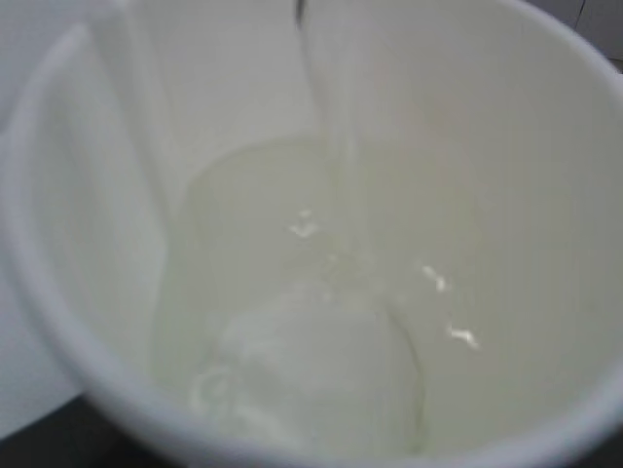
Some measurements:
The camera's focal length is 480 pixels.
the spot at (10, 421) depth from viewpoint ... 259 mm
